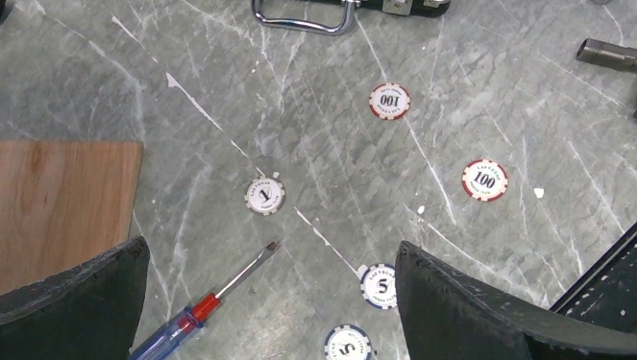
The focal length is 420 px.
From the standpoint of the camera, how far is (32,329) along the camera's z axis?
0.075 m

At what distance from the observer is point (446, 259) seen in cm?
37.9

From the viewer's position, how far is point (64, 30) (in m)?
0.484

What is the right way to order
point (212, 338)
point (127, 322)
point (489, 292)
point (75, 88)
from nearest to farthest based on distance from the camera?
point (489, 292) → point (127, 322) → point (212, 338) → point (75, 88)

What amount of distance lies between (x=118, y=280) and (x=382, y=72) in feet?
1.222

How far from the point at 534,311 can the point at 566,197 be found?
34.9 centimetres

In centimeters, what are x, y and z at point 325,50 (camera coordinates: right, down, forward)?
(0.6, -13.8, 45.1)

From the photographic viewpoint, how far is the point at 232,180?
0.414 meters

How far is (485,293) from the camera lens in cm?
9.8

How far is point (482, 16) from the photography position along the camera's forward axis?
450mm

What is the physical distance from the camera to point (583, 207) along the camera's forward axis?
0.385 m

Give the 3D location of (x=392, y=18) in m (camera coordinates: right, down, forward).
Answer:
(0.078, -0.172, 0.456)

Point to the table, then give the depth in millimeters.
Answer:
(507,81), 426 millimeters

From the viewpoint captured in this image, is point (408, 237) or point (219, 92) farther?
point (219, 92)

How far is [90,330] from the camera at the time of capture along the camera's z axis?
0.326ft

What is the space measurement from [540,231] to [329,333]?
0.686 ft

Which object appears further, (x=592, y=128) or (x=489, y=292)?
(x=592, y=128)

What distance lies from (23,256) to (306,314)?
0.947 ft
